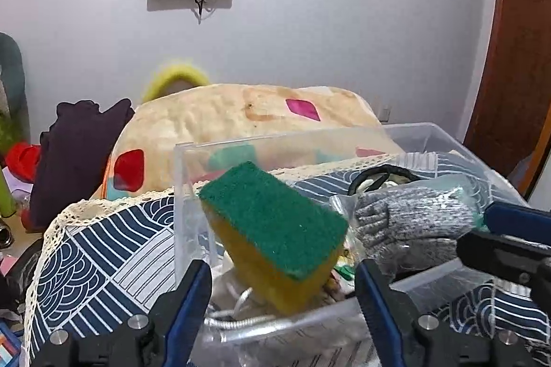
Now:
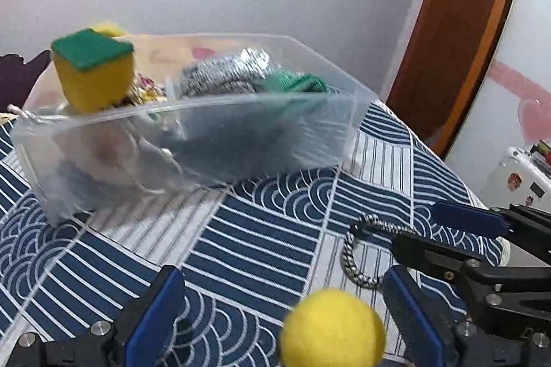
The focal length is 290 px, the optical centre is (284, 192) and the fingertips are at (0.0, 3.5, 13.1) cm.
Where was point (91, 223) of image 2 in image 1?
out of view
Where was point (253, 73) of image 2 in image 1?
[461, 228]
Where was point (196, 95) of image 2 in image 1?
[390, 246]
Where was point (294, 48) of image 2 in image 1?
[438, 135]
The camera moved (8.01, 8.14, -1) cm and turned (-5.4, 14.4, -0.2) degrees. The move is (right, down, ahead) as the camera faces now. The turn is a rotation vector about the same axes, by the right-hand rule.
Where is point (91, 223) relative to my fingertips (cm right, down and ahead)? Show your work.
Same point in image 1: out of view, so can't triangulate
Depth by eye ≈ 16.1 cm
Right of the camera ≈ -12.9 cm
Down from the camera ≈ 2.1 cm
Offset = (right, down, depth) - fingertips = (-12.9, 2.1, 16.1) - (0.0, 3.5, 13.1) = (-12.9, -1.4, 3.0) cm
Would closing now pinch that exact spot? no
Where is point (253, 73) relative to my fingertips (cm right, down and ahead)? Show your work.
Same point in image 1: (461, 228)
Lens distortion: too large to triangulate
Depth by eye ≈ 17.8 cm
Right of the camera ≈ -2.1 cm
Down from the camera ≈ -7.8 cm
Offset = (right, down, depth) - fingertips = (-2.1, -7.8, 17.8) - (0.0, 3.5, 13.1) = (-2.1, -11.3, 4.7) cm
Would closing now pinch that exact spot? no
